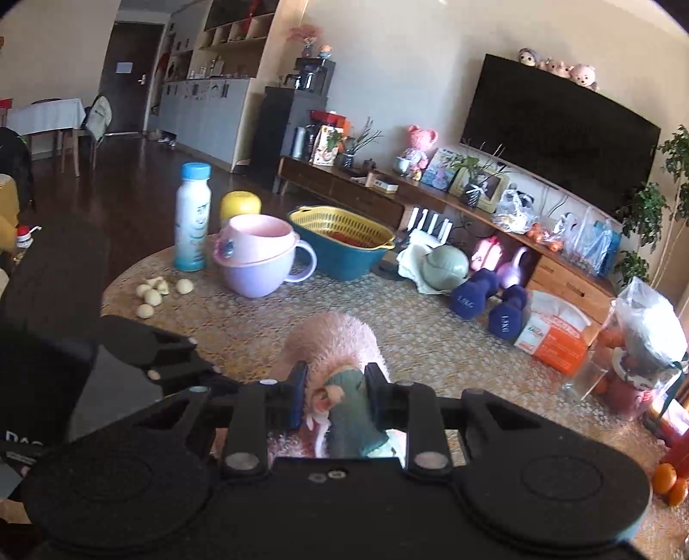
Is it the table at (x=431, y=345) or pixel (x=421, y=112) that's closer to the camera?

the table at (x=431, y=345)

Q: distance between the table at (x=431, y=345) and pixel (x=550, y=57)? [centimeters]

I get 204 centimeters.

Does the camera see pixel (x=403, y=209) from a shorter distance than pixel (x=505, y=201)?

No

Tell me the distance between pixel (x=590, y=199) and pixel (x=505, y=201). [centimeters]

Somewhere around 57 centimeters.

